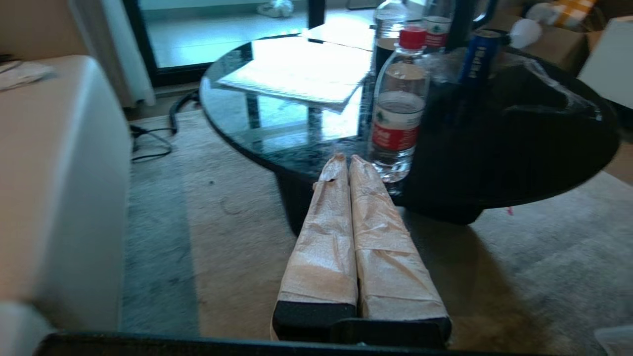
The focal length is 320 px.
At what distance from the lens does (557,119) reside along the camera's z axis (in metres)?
0.642

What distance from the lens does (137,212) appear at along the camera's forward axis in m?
1.016

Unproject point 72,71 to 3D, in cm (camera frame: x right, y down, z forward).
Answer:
(-59.0, -27.0, 77.0)

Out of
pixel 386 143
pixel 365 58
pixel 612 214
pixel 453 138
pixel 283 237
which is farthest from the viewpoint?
pixel 612 214

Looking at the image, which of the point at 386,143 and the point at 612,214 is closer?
the point at 386,143

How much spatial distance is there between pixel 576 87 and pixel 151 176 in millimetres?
1296

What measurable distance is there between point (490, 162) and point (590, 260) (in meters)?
0.676

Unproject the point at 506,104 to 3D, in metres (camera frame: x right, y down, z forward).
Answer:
(0.411, -0.171, 0.687)

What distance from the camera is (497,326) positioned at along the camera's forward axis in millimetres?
751

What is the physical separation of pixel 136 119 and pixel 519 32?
6.367 feet

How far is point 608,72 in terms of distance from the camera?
4.702ft

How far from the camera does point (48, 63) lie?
0.797 metres

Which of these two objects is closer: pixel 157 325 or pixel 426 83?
pixel 426 83

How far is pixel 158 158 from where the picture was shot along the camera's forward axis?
1.228m

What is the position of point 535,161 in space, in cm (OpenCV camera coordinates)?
(36.5, -3.6, 52.8)

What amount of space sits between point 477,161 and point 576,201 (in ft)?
2.795

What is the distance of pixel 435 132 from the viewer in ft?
1.923

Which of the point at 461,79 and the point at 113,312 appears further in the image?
the point at 461,79

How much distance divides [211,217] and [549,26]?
1.871 m

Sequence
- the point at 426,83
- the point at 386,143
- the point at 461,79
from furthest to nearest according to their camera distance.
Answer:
the point at 461,79
the point at 386,143
the point at 426,83

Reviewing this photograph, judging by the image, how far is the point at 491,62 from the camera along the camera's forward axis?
698mm

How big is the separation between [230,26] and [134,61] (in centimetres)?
70.5

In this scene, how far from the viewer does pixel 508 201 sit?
45.7 cm
